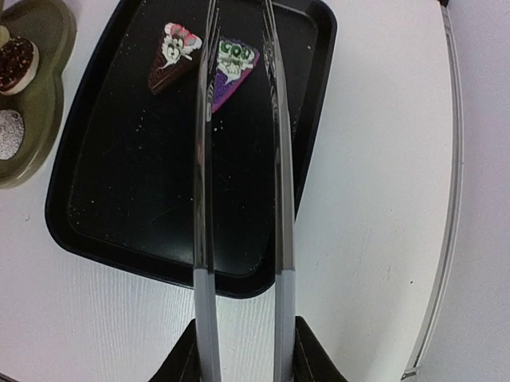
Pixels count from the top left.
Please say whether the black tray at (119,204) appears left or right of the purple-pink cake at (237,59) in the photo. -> left
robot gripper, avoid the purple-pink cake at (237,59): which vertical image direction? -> down
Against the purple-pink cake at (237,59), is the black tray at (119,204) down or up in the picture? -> down
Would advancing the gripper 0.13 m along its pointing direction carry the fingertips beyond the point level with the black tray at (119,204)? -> no
